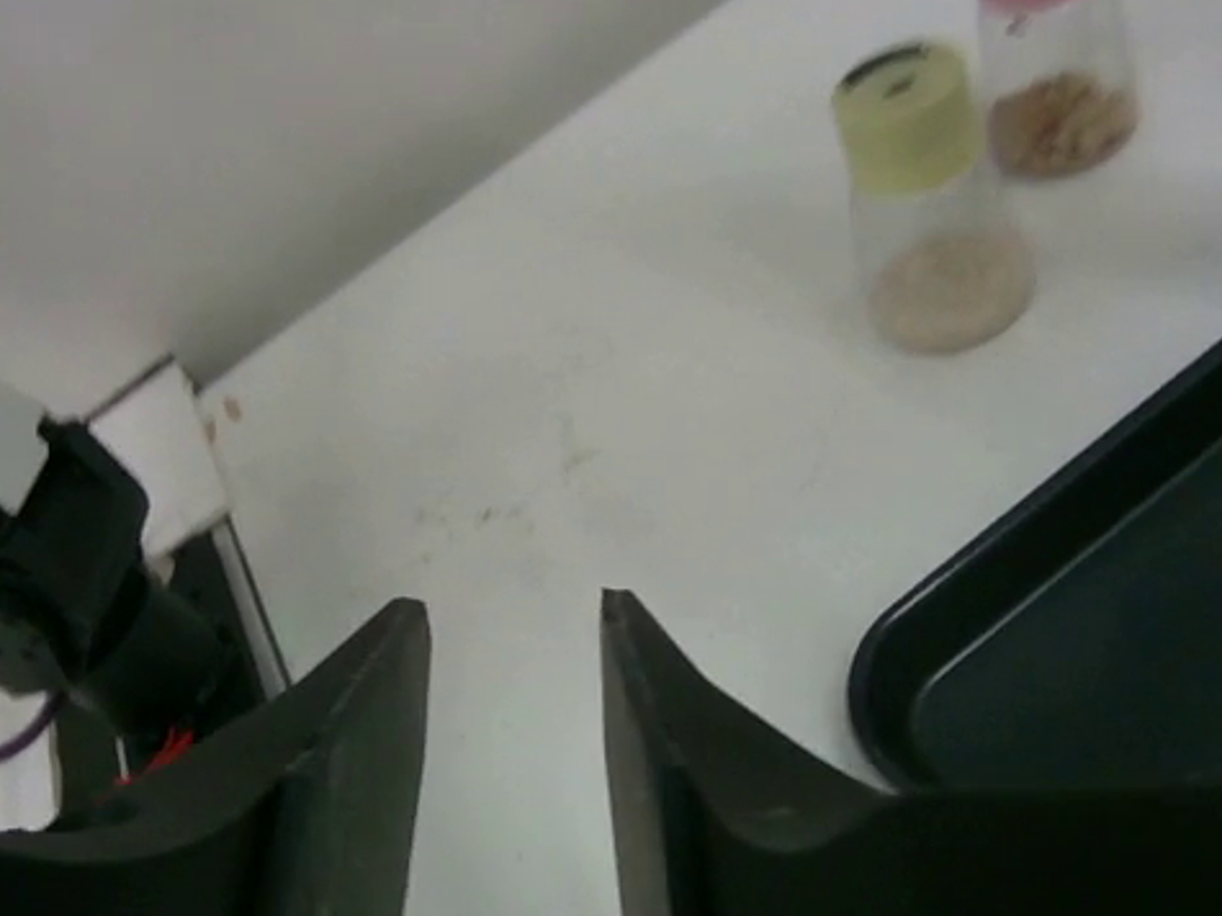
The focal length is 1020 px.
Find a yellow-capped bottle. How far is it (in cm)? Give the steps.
Position in the image: (930, 219)
Opposite edges: (875, 57), (969, 345)
Size in pixels = √((969 − 875)² + (345 − 57)²) = 303 px
Physical size ≈ 11.6 cm
Depth = focal length × physical size ÷ size in pixels = 1020 × 11.6 ÷ 303 = 39.0 cm
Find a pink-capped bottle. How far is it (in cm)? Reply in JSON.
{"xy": [1053, 39], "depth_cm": 40.0}
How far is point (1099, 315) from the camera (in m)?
0.384
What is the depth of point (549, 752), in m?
0.371
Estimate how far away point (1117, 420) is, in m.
0.352
